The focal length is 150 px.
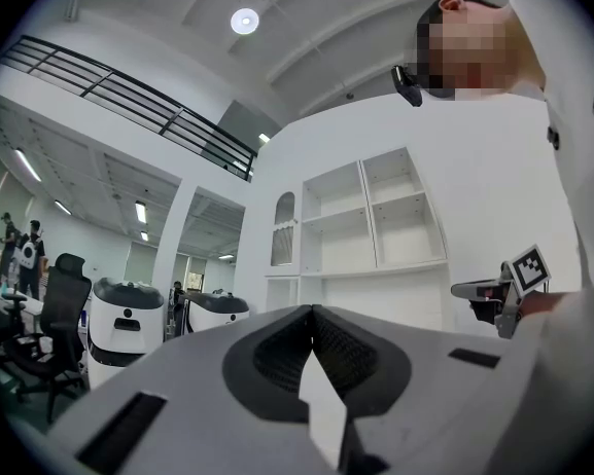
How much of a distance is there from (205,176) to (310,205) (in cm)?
168.8

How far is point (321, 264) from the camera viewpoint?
3.418 ft

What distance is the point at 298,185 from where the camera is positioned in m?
1.044

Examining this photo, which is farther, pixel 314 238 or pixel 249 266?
pixel 249 266

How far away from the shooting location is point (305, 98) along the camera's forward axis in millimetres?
3475

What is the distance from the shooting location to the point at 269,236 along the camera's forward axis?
1080mm

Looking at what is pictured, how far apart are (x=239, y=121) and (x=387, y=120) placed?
3660mm

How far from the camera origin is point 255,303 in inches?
59.97

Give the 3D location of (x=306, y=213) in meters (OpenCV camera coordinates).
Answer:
(0.059, -0.157, 0.993)

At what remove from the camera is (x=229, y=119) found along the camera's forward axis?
10.279ft

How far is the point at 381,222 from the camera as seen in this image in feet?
2.815

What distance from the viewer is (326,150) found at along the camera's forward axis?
4.647 feet

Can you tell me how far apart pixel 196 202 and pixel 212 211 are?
357 mm

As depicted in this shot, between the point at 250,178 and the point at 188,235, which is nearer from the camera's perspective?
the point at 250,178

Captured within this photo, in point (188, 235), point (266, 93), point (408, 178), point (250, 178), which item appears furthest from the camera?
point (188, 235)

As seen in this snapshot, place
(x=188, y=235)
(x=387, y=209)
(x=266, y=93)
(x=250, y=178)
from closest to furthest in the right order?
(x=387, y=209) < (x=250, y=178) < (x=266, y=93) < (x=188, y=235)

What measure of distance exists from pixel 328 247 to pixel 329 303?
1.274 ft

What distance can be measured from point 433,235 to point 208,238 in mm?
4843

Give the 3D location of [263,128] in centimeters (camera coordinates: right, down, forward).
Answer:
(-90.4, -278.5, 342.7)

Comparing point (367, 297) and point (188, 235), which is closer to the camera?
point (367, 297)

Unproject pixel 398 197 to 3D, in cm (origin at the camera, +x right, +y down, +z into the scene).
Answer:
(46.7, -18.1, 61.8)

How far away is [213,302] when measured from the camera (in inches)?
45.49

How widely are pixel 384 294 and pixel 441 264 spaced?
0.386 meters
